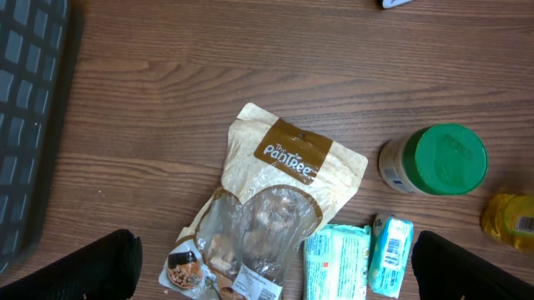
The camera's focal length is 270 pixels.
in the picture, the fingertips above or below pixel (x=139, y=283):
Above
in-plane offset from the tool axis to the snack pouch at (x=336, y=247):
Right: 7.4cm / down: 14.7cm
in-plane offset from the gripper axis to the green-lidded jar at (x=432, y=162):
Right: 14.8cm / down: 4.3cm
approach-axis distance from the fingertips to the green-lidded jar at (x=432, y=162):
14.1cm
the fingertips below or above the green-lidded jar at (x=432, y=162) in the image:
Below
